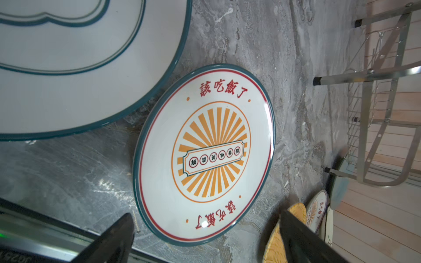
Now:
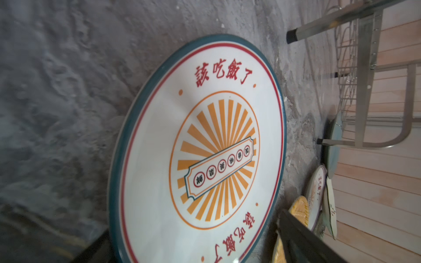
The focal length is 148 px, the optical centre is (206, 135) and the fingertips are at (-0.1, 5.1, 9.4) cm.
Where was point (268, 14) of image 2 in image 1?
[303, 65]
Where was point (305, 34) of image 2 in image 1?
[328, 82]
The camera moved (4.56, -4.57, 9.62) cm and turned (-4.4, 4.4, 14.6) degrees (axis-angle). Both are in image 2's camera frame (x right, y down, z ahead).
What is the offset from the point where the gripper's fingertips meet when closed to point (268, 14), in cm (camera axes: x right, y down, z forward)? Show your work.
Match in image 1: (303, 65)
Lens distortion: small, but non-square pixels can throw off triangulation
Depth ≈ 17.8 cm
Right of the camera ≈ 7.5 cm
Down from the camera ≈ -13.7 cm
From the fingertips = (right, down, depth) - fingertips = (7.5, -13.7, 17.8) - (-0.1, 5.1, 9.4) = (7.6, -18.8, 8.4) cm
Would closing now pinch that exact spot? no
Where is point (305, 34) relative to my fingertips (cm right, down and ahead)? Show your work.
Match in image 1: (328, 82)
Lens distortion: small, but non-square pixels can throw off triangulation
Depth ≈ 20.4 cm
Right of the camera ≈ 13.7 cm
Down from the camera ≈ -13.0 cm
From the fingertips = (right, down, depth) - fingertips = (13.7, -13.0, 20.4) - (-0.1, 5.1, 9.4) = (13.8, -18.1, 11.0) cm
Would closing now pinch that exact spot? no
